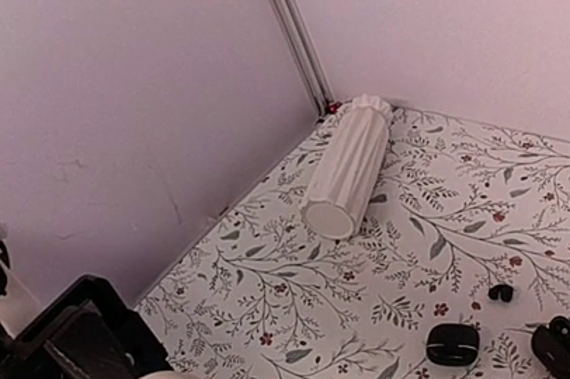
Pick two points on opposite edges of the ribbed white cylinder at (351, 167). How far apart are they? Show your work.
True size ≈ 7.8 cm
Endpoints: (322, 157), (376, 176)
Size in the image = √((376 − 322)² + (176 − 157)²) = 57 px
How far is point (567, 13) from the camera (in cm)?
47.7
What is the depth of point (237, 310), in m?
0.609
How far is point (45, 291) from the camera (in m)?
0.641
